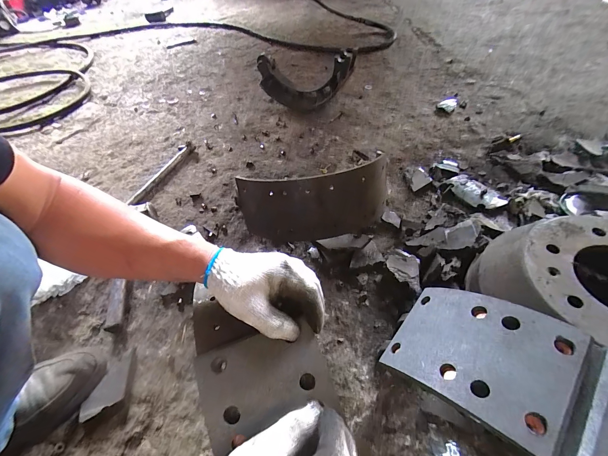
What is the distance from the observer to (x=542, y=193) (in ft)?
2.113

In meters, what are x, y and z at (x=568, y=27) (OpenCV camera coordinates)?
(1.290, -0.974, 1.368)

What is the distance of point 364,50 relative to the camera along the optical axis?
1423mm

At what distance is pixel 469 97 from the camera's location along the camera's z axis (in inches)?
39.02

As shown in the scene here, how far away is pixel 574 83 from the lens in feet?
3.375

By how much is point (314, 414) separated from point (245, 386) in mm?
75

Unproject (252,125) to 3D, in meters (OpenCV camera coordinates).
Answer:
(-0.177, -0.356, 0.971)

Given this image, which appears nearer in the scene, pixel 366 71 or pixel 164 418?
pixel 164 418

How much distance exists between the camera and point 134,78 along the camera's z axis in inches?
57.87

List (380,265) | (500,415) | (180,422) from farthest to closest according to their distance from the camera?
(380,265) > (180,422) > (500,415)

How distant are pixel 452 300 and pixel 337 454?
0.231m

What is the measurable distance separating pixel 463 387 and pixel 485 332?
0.215 ft

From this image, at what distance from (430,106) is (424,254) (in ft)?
2.181

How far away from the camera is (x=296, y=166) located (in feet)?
2.521

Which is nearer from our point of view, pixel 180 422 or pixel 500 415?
pixel 500 415

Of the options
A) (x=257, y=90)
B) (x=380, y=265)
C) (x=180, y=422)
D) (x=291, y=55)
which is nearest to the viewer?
(x=180, y=422)

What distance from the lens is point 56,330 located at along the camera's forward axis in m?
0.536

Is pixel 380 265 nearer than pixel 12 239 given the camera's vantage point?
No

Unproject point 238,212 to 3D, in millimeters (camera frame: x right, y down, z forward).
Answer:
(-161, -38, 686)

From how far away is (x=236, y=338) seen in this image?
12.55 inches

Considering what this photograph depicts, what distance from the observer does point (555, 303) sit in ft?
1.161

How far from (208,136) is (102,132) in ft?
1.613

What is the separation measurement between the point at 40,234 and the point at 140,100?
1.222m
